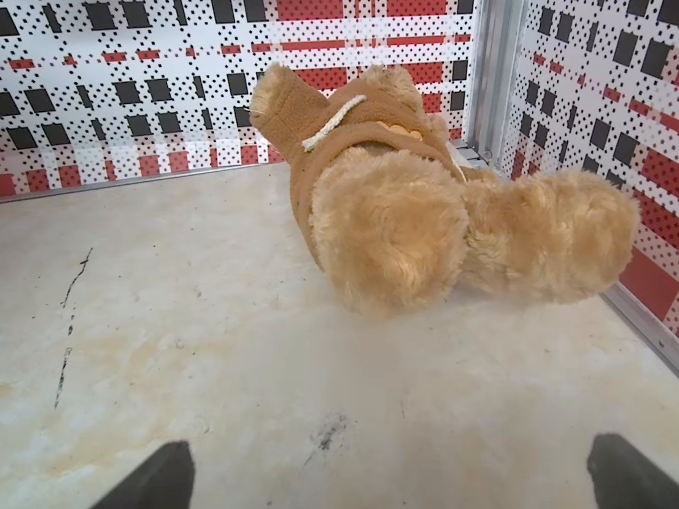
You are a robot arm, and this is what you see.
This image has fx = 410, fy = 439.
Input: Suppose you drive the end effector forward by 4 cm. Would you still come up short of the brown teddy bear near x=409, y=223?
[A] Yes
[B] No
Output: A
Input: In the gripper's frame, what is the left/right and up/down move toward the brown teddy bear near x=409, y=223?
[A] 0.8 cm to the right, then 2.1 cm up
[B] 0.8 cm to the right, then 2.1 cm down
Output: A
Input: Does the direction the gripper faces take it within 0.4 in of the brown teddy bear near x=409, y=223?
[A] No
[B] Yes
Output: A
